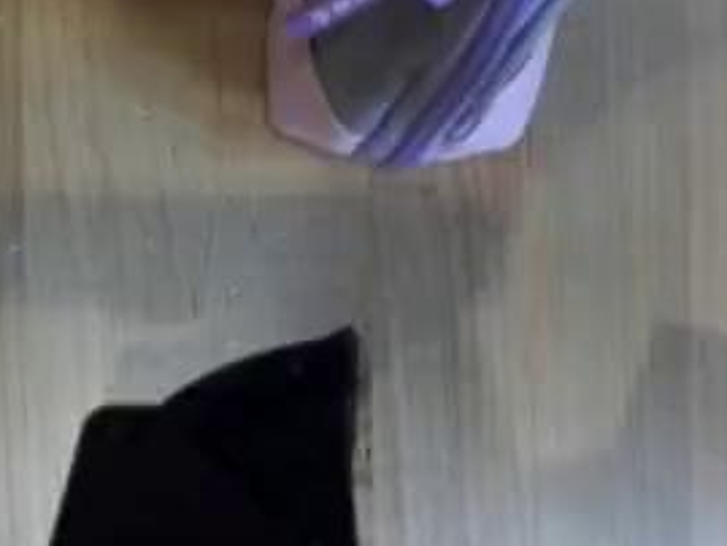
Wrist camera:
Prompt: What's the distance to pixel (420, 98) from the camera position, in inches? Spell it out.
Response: Nine inches

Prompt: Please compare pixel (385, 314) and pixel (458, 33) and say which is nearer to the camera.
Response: Pixel (458, 33)

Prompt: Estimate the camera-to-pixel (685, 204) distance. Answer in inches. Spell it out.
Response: Eleven inches

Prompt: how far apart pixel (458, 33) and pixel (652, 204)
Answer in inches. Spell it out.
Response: Four inches

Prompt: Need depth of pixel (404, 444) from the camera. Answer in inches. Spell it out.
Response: Eleven inches

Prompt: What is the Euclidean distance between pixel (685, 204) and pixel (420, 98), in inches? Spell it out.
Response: Four inches

